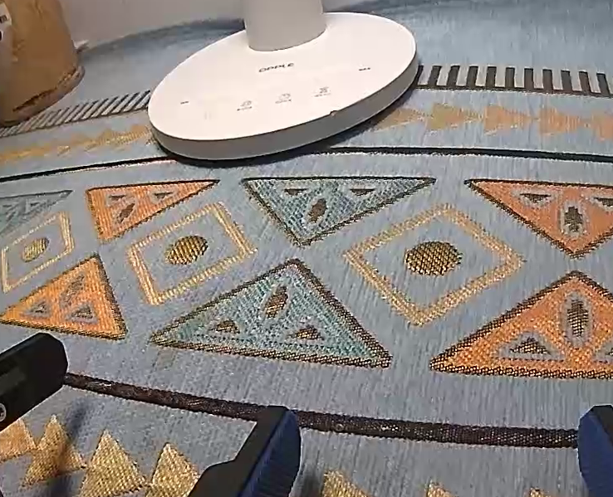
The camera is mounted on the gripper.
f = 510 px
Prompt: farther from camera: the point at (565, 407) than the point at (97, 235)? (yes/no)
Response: No

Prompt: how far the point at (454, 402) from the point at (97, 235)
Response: ~18.4 centimetres

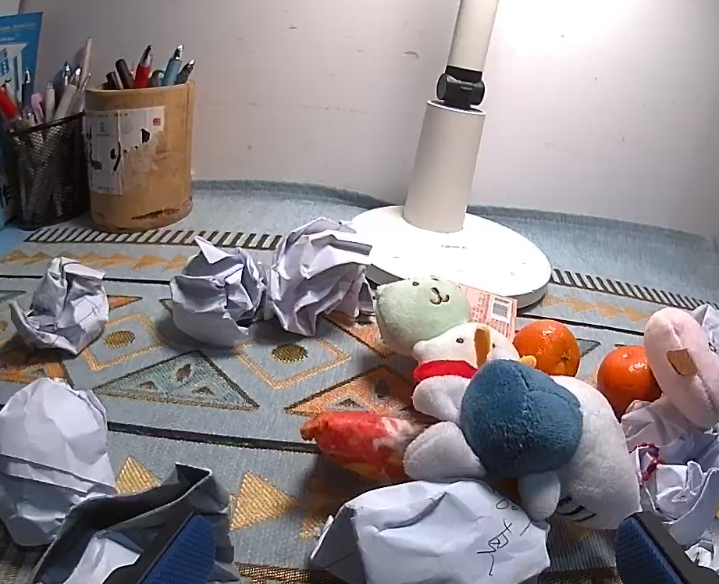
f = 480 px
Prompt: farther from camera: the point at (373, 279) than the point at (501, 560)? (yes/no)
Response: Yes

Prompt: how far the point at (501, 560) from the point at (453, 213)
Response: ~29.9 centimetres

